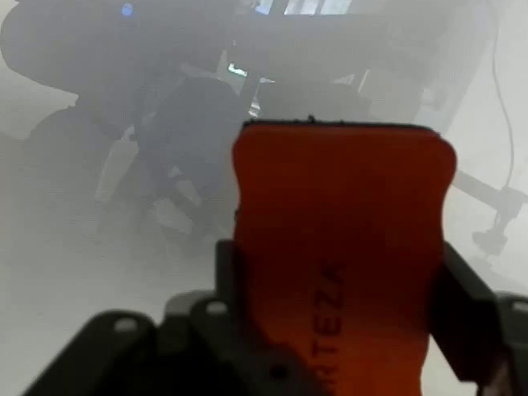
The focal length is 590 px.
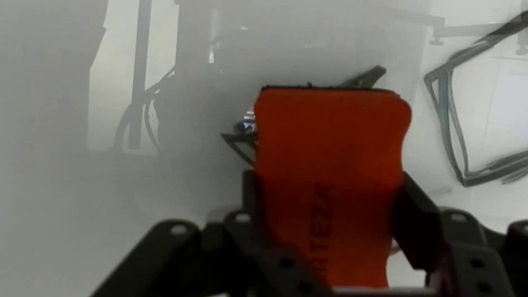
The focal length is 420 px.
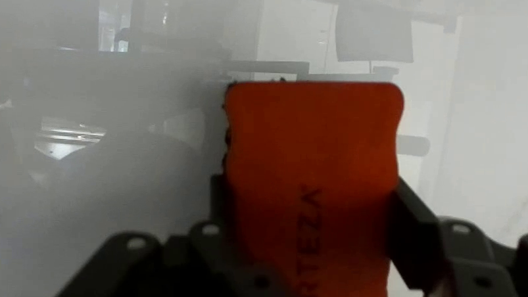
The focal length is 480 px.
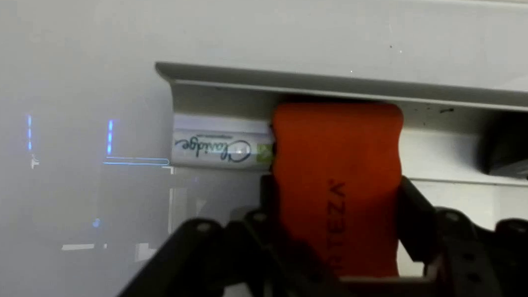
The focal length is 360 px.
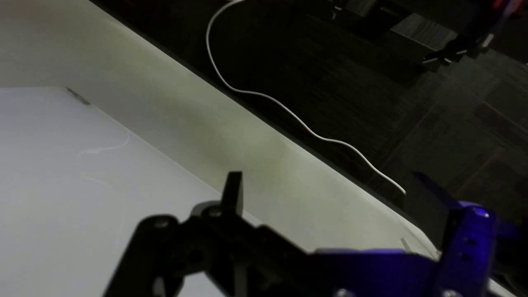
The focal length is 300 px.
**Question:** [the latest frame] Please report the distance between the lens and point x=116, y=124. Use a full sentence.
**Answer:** Point x=116, y=124 sits 49.9 cm from the camera.

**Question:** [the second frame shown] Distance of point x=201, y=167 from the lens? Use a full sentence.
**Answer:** The distance between the lens and point x=201, y=167 is 19.2 cm.

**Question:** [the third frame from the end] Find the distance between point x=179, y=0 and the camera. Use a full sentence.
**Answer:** The camera is separated from point x=179, y=0 by 16.3 cm.

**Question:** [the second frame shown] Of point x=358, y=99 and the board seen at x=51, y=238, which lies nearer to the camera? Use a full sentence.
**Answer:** Point x=358, y=99 and the board seen at x=51, y=238 differ in depth, and the closer of them is point x=358, y=99.

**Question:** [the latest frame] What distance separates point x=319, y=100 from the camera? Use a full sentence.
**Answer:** The depth of point x=319, y=100 is 131.0 cm.

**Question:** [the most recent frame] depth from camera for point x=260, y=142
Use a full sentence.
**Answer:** The depth of point x=260, y=142 is 96.5 cm.

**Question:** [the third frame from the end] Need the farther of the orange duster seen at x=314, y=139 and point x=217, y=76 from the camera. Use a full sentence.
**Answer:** Of the orange duster seen at x=314, y=139 and point x=217, y=76, the more distant from the viewpoint is point x=217, y=76.

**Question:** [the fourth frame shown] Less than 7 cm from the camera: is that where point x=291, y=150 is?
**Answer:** No.

